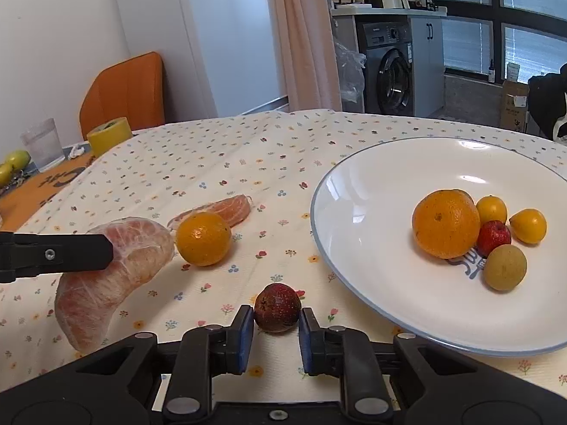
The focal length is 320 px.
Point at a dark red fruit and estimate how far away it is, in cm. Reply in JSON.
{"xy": [278, 307], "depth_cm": 14.7}
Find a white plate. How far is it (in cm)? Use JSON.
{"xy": [355, 210], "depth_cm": 21.2}
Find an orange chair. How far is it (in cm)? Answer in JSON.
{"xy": [127, 90], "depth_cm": 98.4}
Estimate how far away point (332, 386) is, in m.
0.14
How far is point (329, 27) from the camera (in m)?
1.03
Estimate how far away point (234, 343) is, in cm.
9.7
